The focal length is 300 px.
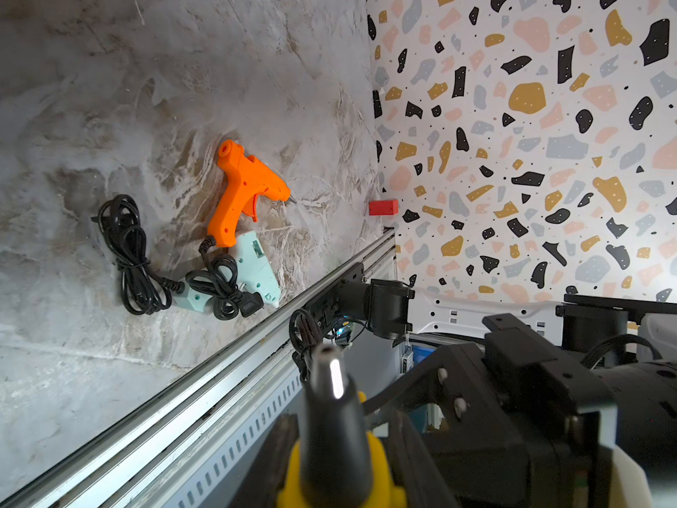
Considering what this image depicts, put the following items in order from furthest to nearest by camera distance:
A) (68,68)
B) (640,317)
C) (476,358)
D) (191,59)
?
(640,317)
(191,59)
(68,68)
(476,358)

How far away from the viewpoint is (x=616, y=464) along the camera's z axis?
9.2 centimetres

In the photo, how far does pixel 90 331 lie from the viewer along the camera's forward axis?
23.6 centimetres

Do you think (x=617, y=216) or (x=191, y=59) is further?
(x=617, y=216)

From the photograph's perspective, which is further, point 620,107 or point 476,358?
point 620,107

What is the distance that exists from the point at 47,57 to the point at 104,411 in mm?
251

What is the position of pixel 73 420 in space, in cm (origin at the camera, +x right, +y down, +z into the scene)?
(-20.3, 11.9, 22.8)

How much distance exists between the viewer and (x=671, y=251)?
56.8cm

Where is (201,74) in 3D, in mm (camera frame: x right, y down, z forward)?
(-140, -171, 310)

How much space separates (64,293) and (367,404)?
0.236m

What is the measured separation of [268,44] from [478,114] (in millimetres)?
467

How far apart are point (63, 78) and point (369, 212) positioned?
520 millimetres

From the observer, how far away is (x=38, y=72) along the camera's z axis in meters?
0.208

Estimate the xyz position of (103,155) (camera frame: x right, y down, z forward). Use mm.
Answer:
(-186, -73, 240)

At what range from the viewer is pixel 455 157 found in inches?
26.97

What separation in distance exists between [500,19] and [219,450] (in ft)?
2.673

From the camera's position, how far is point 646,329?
29.8cm

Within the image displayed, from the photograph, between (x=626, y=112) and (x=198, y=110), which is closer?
(x=198, y=110)

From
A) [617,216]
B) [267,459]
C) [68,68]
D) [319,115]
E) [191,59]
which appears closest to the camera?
[267,459]

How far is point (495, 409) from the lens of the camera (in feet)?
0.345

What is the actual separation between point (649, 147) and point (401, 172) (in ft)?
1.525

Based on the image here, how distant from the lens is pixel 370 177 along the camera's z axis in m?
0.662

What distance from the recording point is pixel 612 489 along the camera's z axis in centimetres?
9.3
